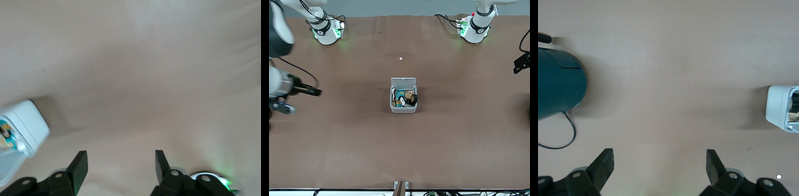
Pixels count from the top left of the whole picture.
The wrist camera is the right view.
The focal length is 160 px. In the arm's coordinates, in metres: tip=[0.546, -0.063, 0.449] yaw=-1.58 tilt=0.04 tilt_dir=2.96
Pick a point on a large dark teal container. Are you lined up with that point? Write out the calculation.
Large dark teal container: at (558, 83)
Spot straight below the gripper: (668, 100)
Gap right in the image ≈ -0.310 m
Gap up in the image ≈ 0.077 m
Image right, in the arm's axes = (cos(yaw), sin(yaw)) = (cos(-1.58), sin(-1.58)) = (-0.009, -1.000)
Image up, in the arm's axes = (-sin(yaw), cos(yaw)) = (1.000, -0.009)
Move = gap right × image right + gap up × image up = -0.310 × (-0.009, -1.000) + 0.077 × (1.000, -0.009) = (0.080, 0.309) m
Goal = tip + move = (0.546, -0.063) + (0.080, 0.309) = (0.626, 0.246) m
Distance to move = √(0.080² + 0.309²) = 0.319 m
Lined up (within 0.02 m)? 0.319 ≥ 0.02, so no
